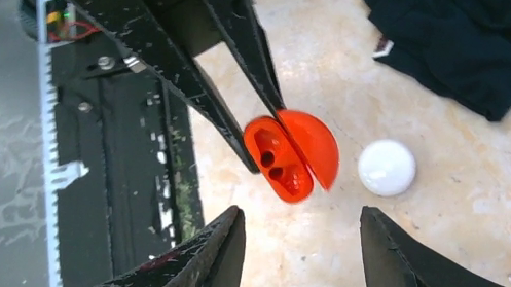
Query: To drag the white round disc @ (388, 165) toward the centre of the photo, which way should it be pulled, left or right?
A. left
B. right
Result: A
Query: When listing objects in order starting from the image's left edge, does the white round disc @ (388, 165) come before or after the gripper?
A. before
B. after
Result: B
